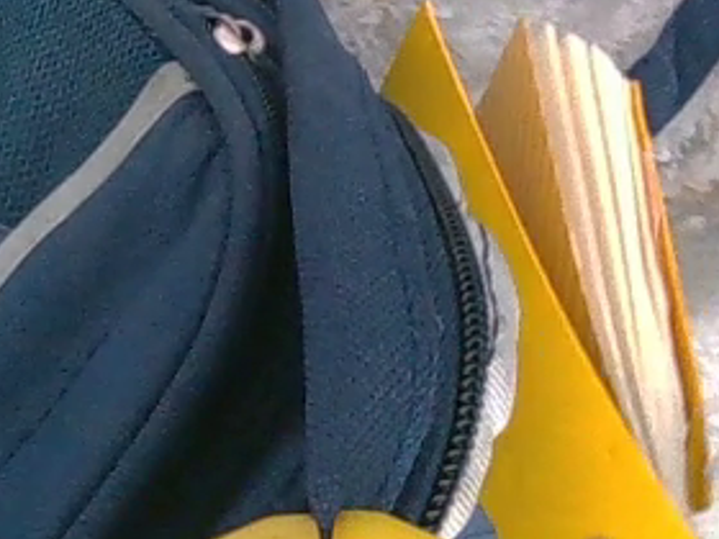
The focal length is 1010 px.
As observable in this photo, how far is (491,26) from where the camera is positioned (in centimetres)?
36.7

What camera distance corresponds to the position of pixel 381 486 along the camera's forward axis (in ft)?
0.328

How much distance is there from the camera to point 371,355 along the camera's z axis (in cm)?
10.7

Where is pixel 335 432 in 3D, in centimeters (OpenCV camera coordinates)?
(-0.3, 1.6, 10.2)

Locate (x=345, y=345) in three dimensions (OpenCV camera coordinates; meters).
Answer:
(-0.002, 0.008, 0.107)

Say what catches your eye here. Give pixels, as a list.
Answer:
- book (602, 322)

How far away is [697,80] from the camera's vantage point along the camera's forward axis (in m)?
0.364

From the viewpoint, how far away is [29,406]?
0.476 feet

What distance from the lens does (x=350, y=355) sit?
0.351ft

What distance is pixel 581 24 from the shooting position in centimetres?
36.8

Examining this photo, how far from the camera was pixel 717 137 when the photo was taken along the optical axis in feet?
1.185
